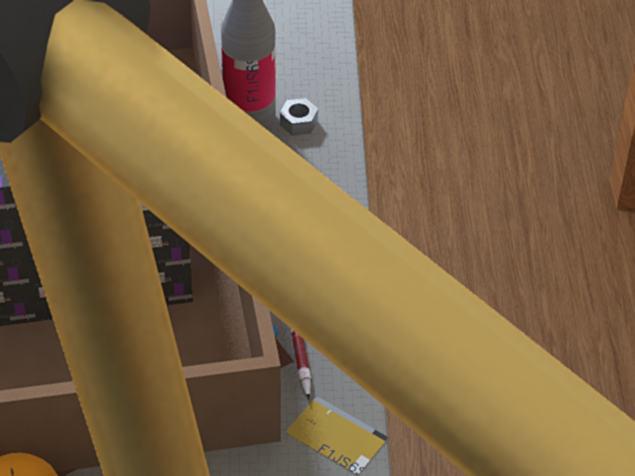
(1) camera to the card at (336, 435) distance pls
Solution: 1.59 m
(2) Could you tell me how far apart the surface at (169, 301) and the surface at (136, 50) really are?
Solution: 0.78 m
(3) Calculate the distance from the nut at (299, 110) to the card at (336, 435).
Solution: 0.46 m
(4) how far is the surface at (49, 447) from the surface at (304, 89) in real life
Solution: 0.59 m
